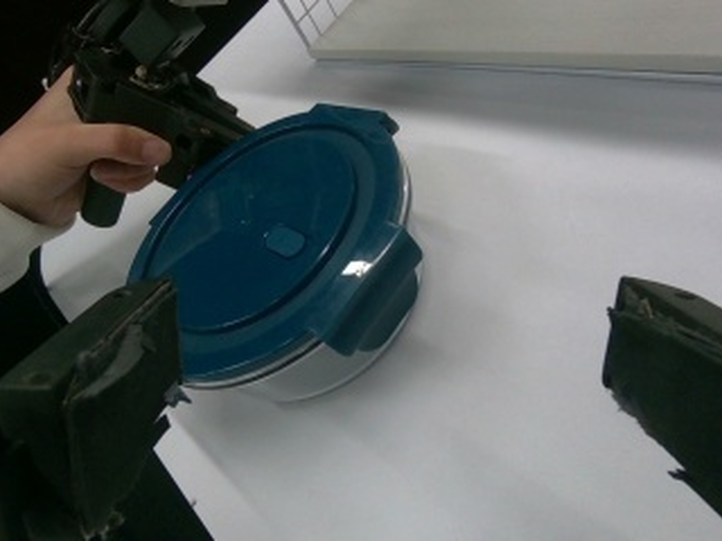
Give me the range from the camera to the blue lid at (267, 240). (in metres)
0.201 m
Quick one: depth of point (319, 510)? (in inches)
8.0 in
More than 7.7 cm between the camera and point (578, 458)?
yes
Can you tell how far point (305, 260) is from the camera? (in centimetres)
18.5 cm
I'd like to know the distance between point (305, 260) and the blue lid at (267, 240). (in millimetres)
26 mm
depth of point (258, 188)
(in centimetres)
22.7 cm
